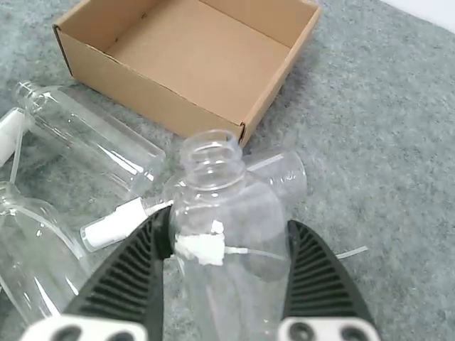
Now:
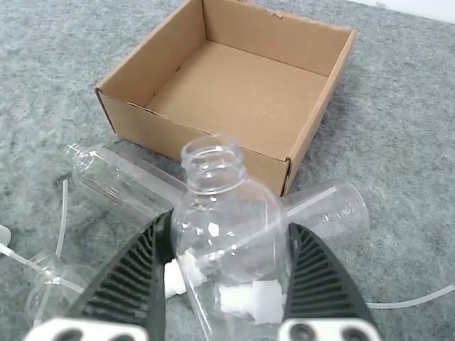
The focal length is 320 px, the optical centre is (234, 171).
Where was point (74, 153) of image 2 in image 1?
[26, 92]
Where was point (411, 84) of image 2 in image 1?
[364, 67]
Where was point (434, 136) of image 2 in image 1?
[374, 119]
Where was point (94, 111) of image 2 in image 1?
[49, 49]
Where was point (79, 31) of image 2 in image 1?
out of view
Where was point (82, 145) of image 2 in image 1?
[35, 85]
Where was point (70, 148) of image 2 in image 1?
[22, 86]
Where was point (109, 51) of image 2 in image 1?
out of view
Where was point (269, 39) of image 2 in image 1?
[240, 0]
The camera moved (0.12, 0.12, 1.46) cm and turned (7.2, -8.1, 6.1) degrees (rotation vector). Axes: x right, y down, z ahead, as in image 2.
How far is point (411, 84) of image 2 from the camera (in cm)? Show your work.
Match in image 1: (364, 67)
Lens distortion: small
With the camera's turn undone = (364, 67) rotated by (-7.2, 8.1, -6.1) degrees = (404, 89)
Parallax in x = 404 - 411 = -7 px, too small to triangulate
Depth ≈ 30.0 cm
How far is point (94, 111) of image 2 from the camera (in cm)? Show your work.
Match in image 1: (49, 49)
Lens distortion: small
With the camera's turn undone = (49, 49) rotated by (-7.2, 8.1, -6.1) degrees = (102, 115)
Parallax in x = 102 - 94 = 8 px, too small to triangulate
Depth ≈ 31.8 cm
